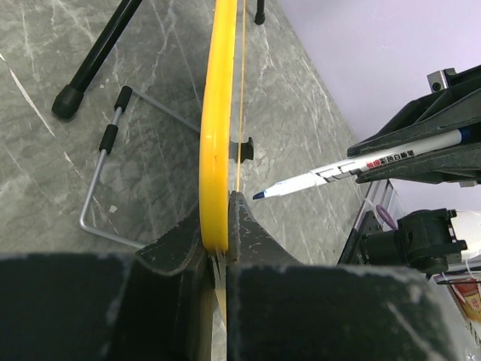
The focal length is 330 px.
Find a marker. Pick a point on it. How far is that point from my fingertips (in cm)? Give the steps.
Where the fingertips would meet: at (225, 198), depth ≈ 14.9 cm
Marker: at (345, 169), depth ≈ 18.7 cm
Forward = object depth - fingertip depth = 18.7 - 14.9 = 3.8 cm
Right of the fingertips ≈ 6.6 cm
Down from the fingertips ≈ -1.2 cm
Straight-line distance = √(forward² + right² + down²) = √(3.8² + 6.6² + (-1.2)²) = 7.7 cm
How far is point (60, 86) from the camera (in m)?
0.290
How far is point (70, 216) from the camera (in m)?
0.257
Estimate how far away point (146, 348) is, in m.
0.043
